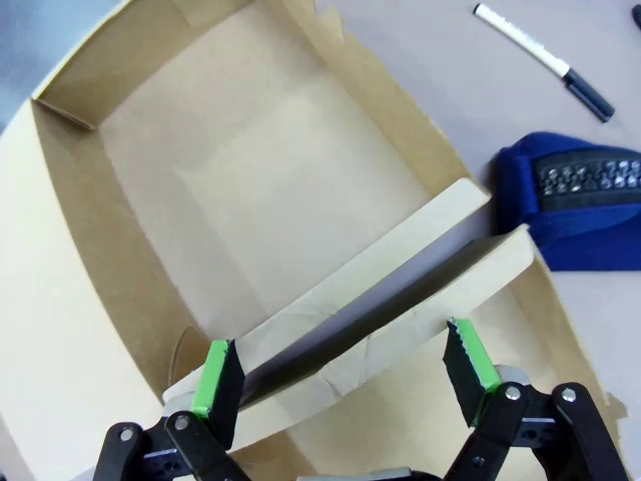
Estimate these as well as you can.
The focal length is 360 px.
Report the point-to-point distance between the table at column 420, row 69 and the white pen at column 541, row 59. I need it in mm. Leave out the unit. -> 108
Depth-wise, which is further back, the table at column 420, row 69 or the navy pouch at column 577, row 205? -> table
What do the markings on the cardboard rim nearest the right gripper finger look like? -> Faint creases and wrinkles
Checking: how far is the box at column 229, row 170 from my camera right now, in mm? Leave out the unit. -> 253
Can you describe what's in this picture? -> Seen from above, open cardboard trays lie on a pale table beside a blue fabric item and a marker, with two gripper fingers at the bottom.
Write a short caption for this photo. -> A black gripper with green-padded fingers reaches over open cardboard on a table.
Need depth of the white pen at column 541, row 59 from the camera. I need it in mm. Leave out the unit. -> 229
